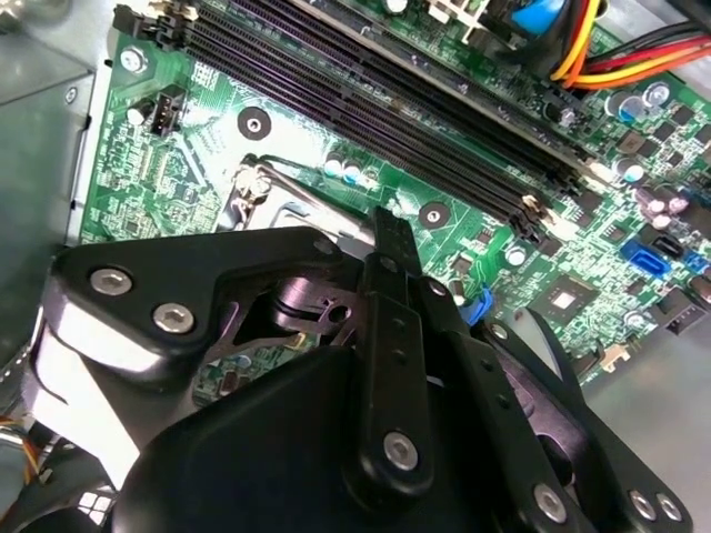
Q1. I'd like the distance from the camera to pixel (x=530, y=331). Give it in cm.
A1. 15.6 centimetres

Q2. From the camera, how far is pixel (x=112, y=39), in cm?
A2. 15.0 centimetres

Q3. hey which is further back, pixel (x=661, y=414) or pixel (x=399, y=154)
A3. pixel (x=661, y=414)

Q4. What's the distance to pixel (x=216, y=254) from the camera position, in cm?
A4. 9.0 centimetres

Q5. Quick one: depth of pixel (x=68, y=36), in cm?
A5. 14.9 centimetres

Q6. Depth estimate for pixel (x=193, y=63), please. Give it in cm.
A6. 14.5 centimetres

